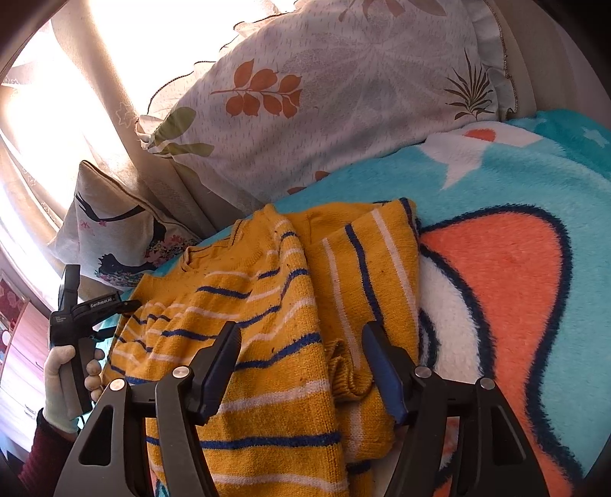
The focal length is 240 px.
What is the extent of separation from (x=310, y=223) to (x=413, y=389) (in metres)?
0.16

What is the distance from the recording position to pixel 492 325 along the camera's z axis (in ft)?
0.28

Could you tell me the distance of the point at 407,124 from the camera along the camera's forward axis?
0.20 meters

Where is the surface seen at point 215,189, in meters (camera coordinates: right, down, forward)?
(-0.125, -0.106, 0.313)

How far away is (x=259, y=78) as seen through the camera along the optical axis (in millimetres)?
175

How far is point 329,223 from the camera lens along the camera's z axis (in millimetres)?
185

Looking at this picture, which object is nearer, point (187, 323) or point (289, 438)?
point (289, 438)

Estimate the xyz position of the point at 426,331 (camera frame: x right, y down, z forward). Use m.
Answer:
(0.065, 0.036, 0.107)

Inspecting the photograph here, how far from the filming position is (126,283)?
0.43 metres

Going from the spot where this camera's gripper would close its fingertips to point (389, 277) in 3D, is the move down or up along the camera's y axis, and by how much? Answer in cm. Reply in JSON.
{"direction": "up", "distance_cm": 2.9}

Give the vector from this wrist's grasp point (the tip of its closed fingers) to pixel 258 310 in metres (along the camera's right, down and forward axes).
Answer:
(-0.029, -0.006, 0.019)

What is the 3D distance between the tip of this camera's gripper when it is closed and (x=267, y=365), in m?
0.04

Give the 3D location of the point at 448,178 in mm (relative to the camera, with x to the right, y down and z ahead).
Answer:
(123, -71, 160)

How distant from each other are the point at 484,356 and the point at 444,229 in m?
0.09

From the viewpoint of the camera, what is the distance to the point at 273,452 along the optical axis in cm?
7.4

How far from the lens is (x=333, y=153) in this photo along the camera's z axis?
9.59 inches

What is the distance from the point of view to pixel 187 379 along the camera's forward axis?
6.8cm

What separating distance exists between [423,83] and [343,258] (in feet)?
0.67

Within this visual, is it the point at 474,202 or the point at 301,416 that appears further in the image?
the point at 474,202

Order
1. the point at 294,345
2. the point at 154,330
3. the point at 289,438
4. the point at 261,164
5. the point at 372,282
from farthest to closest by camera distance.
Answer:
1. the point at 261,164
2. the point at 154,330
3. the point at 372,282
4. the point at 294,345
5. the point at 289,438

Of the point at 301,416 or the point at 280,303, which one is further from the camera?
the point at 280,303

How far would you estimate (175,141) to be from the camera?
0.772ft

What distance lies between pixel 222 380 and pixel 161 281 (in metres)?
0.29

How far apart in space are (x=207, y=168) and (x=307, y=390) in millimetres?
290

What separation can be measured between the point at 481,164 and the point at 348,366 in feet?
0.61

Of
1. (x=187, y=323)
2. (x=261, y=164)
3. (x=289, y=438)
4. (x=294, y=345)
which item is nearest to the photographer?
(x=289, y=438)

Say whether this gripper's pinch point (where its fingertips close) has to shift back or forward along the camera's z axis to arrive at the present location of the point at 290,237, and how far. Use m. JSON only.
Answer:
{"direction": "forward", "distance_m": 0.025}
